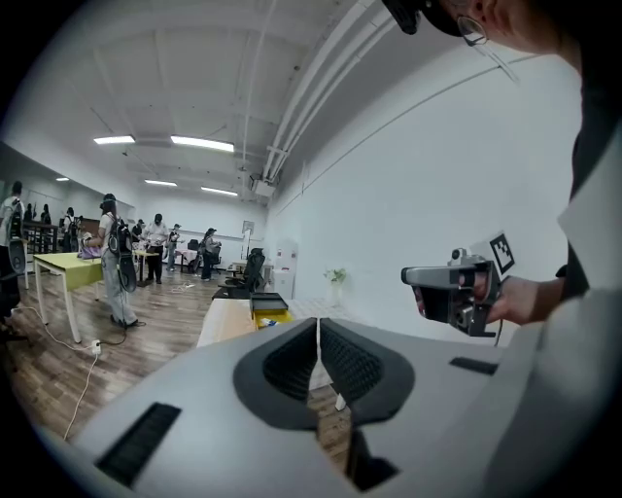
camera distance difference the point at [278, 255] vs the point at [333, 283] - 987 millimeters.
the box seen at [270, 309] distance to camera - 766 millimeters.
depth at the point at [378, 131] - 926 millimeters.
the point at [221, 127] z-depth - 2280 millimeters.
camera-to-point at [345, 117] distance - 1359 millimeters.
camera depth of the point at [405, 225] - 726 millimeters.
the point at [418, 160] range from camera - 652 millimeters.
